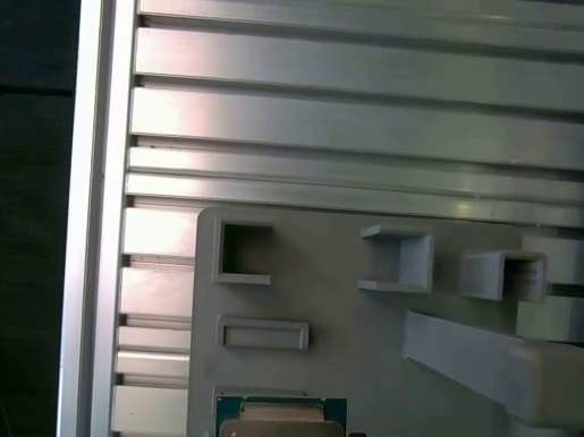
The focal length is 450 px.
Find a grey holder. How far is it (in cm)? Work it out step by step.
Pixel: (411, 243)
Edge pixels: (394, 291), (397, 226)
Size in the image = √((397 − 394)² + (291 − 226)²) = 65 px
True size ≈ 3.8 cm
Distance = focal length × true size / size in the image = 450 × 3.8 / 65 = 26.3 cm
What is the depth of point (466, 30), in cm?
30.2
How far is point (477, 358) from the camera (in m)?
0.211
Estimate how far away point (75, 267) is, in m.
0.298
